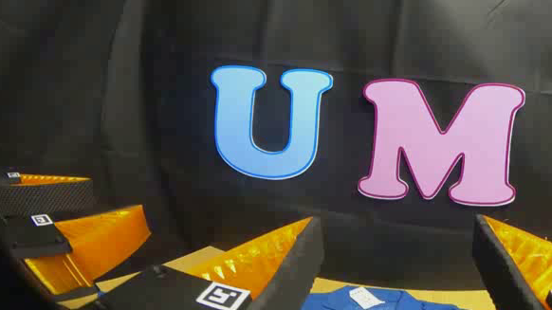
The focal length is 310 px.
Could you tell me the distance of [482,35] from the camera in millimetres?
527

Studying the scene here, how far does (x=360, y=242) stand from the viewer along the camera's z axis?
29.25 inches

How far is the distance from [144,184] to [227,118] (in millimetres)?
402

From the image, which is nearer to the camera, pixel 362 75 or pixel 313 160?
pixel 362 75

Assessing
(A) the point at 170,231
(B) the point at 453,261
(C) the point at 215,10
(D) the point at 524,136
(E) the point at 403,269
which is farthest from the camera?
(A) the point at 170,231

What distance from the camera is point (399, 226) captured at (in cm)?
68.8

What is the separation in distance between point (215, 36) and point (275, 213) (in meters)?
0.582

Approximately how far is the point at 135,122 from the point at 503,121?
1050mm

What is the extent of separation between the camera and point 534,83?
18.97 inches

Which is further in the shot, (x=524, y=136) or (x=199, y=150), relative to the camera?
(x=199, y=150)

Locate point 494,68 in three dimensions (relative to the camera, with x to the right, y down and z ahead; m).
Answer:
(0.491, -0.212, 0.525)

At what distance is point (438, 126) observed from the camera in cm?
60.4

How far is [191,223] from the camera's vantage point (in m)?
0.974

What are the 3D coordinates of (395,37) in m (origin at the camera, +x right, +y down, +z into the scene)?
(0.278, -0.319, 0.626)

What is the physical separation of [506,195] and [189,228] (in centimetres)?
94.6

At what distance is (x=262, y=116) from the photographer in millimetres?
799

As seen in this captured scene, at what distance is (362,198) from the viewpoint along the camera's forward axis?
718 mm

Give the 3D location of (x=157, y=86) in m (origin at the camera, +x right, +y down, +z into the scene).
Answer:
(-0.404, -0.218, 0.924)

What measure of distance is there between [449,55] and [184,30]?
0.780m

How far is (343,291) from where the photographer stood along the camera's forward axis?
74.1cm

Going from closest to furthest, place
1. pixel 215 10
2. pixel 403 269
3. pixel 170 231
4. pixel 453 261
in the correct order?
pixel 453 261
pixel 403 269
pixel 215 10
pixel 170 231

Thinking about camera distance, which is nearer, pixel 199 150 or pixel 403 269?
pixel 403 269

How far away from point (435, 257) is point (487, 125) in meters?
0.406
